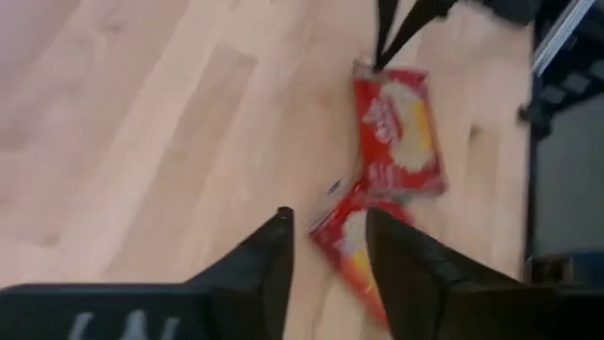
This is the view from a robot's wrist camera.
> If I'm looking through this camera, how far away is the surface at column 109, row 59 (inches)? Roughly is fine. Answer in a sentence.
Seen from the camera, the surface at column 109, row 59 lies at a depth of 12 inches.
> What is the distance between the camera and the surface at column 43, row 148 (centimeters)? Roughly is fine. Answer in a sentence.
The depth of the surface at column 43, row 148 is 27 centimeters.
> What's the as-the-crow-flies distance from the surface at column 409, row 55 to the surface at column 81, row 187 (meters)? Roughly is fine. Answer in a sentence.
Going straight from the surface at column 409, row 55 to the surface at column 81, row 187 covers 0.40 meters.
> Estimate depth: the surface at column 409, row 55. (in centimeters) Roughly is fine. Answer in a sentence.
The surface at column 409, row 55 sits 40 centimeters from the camera.
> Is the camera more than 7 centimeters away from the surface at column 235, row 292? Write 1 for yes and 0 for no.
0
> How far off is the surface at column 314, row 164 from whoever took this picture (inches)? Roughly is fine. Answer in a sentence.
The distance between the lens and the surface at column 314, row 164 is 13 inches.
